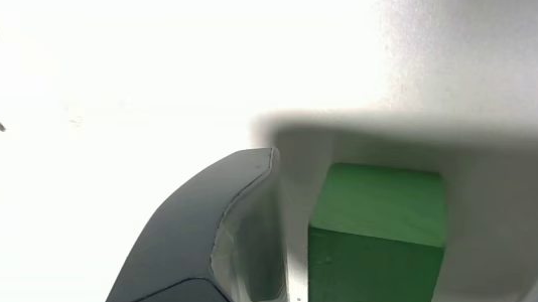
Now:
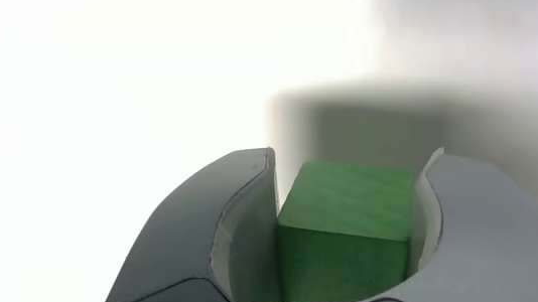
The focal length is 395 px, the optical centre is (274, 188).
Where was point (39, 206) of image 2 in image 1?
[58, 286]
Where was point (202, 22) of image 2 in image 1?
[224, 153]
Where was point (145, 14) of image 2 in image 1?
[166, 139]
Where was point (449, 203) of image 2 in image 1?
moved
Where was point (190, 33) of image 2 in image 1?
[212, 161]
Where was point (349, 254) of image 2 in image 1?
moved
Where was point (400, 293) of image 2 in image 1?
on the gripper
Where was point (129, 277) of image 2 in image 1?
on the gripper
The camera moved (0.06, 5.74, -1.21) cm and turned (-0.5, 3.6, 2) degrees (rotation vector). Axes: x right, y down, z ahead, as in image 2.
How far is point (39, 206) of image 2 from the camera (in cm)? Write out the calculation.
In image 1: (58, 286)
Lens distortion: small
Without the rotation = (58, 286) rotated by (0.5, -3.6, -2) degrees = (29, 294)
Shift in y = 294 - 206 = 88 px
Pixels from centre = 294 - 188 = 106 px
Depth = (focal length · move down - pixels from centre · move ahead) / shift = (395 · 5.74 - 106 · (-1.21)) / 88 = (2267.3 - (-128.26)) / 88 = 2395.56 / 88 = 27.2 cm
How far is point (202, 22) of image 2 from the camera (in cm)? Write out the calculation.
In image 1: (224, 153)
Lens distortion: small
Without the rotation = (224, 153) rotated by (0.5, -3.6, -2) degrees = (197, 151)
Shift in y = 151 - 22 = 129 px
Pixels from centre = 151 - 188 = -37 px
Depth = (focal length · move down - pixels from centre · move ahead) / shift = (395 · 5.74 - (-37) · (-1.21)) / 129 = (2267.3 - 44.77) / 129 = 2222.53 / 129 = 17.2 cm
